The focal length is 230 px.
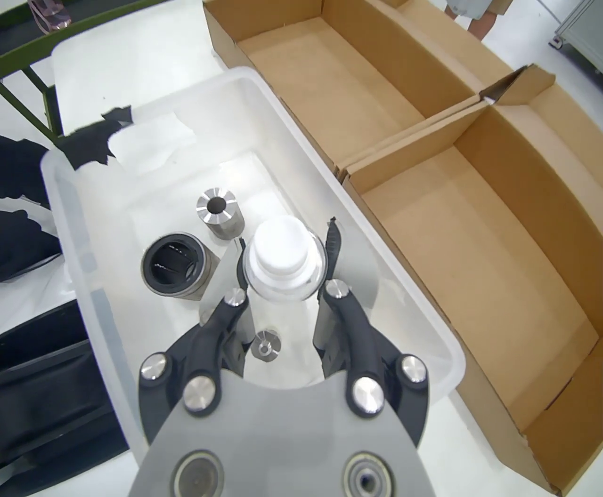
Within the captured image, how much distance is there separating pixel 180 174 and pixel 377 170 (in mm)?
224

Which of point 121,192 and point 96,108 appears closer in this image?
point 121,192

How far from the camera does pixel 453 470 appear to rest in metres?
0.19

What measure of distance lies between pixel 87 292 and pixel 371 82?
41.5 centimetres

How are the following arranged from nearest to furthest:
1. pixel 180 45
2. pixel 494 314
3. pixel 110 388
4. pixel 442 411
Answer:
1. pixel 110 388
2. pixel 442 411
3. pixel 494 314
4. pixel 180 45

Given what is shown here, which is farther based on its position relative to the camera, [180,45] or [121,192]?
[180,45]

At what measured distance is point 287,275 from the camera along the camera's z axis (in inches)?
3.67

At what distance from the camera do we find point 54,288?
433 millimetres

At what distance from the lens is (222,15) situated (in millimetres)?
304

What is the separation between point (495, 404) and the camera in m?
0.16

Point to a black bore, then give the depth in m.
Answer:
[176, 268], 0.210 m

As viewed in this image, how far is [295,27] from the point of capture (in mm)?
363

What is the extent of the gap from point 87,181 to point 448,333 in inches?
12.80

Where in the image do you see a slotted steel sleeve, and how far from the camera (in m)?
(219, 212), 0.218 m

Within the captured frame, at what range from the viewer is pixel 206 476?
0.04 metres

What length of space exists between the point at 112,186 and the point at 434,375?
1.078 ft

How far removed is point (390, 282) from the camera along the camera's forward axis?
15.7 cm

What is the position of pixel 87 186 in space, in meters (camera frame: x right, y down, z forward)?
(-0.201, -0.051, 0.208)

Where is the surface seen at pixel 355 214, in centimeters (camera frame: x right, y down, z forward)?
(4.3, -1.7, 16.3)
